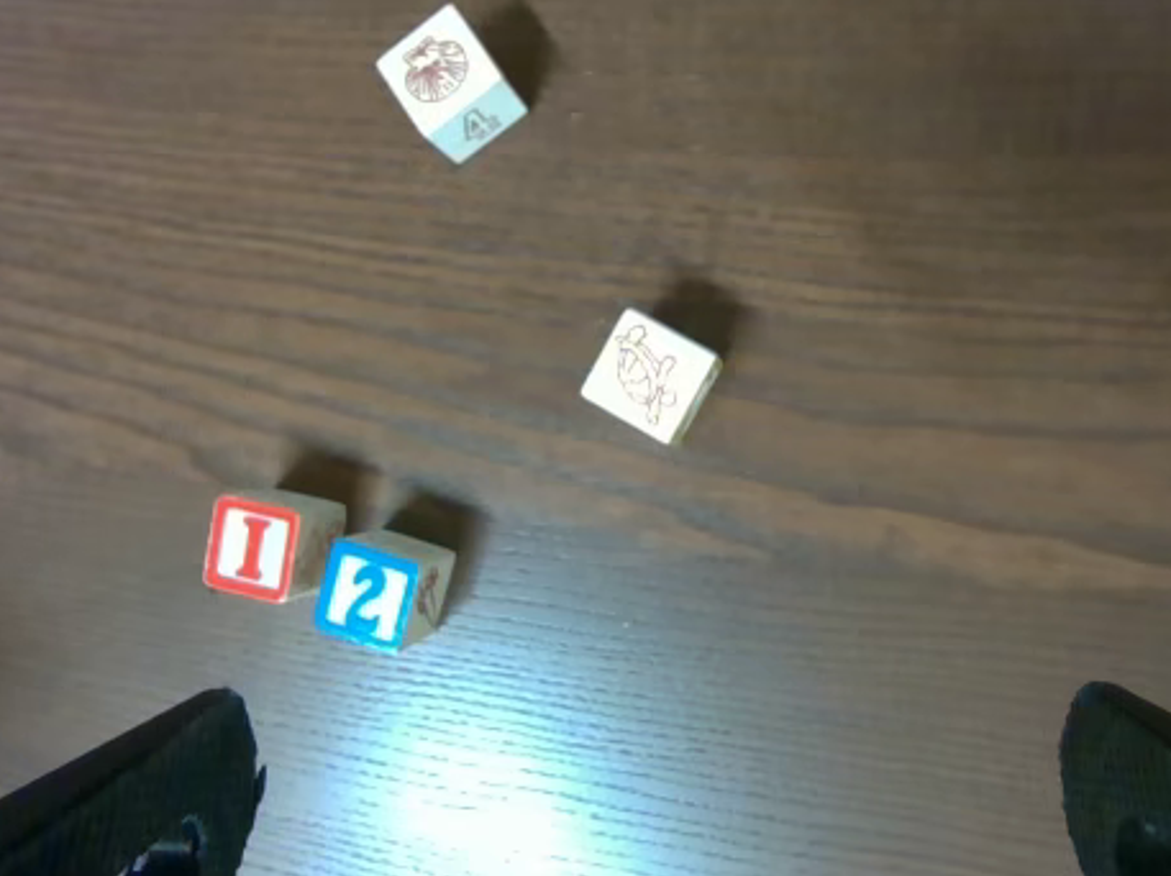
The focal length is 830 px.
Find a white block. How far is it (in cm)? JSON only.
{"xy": [657, 370], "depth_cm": 24.0}
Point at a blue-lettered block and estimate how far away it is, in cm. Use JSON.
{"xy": [388, 569], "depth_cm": 25.4}
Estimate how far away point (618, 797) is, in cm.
27.3
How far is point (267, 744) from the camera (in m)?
0.29
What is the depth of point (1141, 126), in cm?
24.7
